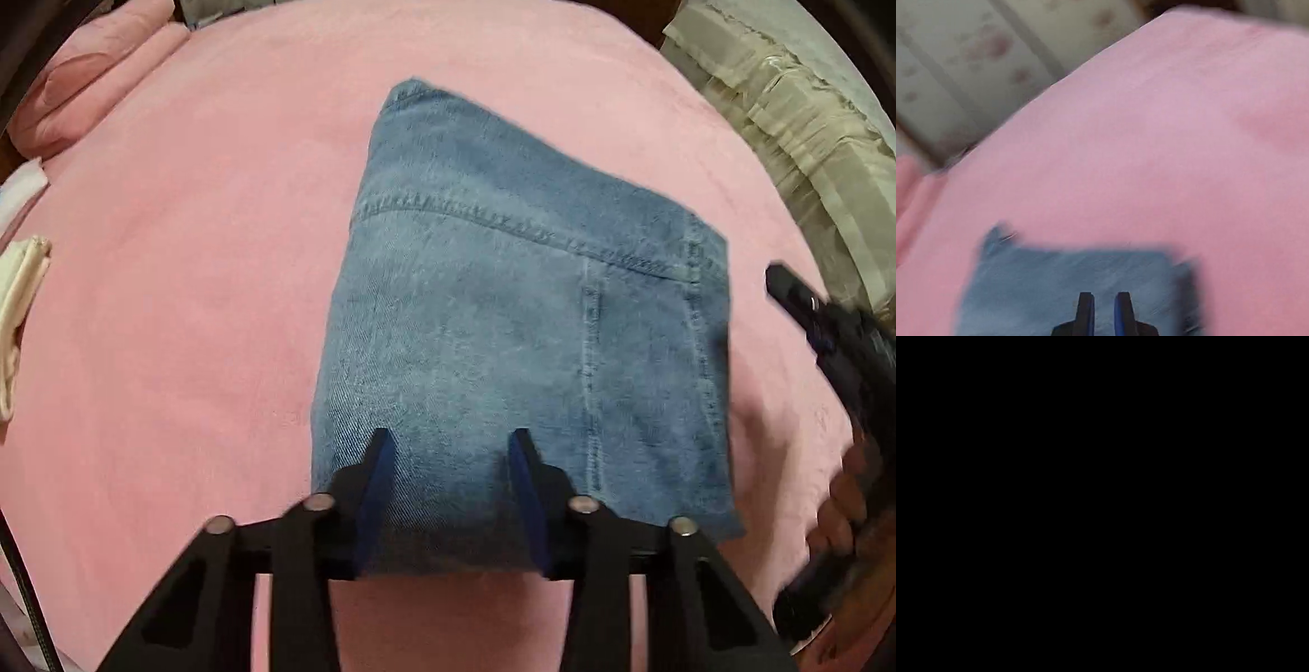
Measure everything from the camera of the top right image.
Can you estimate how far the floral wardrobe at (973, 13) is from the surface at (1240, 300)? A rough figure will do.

215 cm

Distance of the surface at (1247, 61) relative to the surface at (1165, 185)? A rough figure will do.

32 cm

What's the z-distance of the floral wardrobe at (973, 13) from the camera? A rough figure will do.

165 cm

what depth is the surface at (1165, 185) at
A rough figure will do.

34 cm

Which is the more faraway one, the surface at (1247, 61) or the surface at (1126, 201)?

the surface at (1247, 61)

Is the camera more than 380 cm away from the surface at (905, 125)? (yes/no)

no

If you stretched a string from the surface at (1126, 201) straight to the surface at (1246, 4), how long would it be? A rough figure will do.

148 cm

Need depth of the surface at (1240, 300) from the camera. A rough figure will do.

18 cm

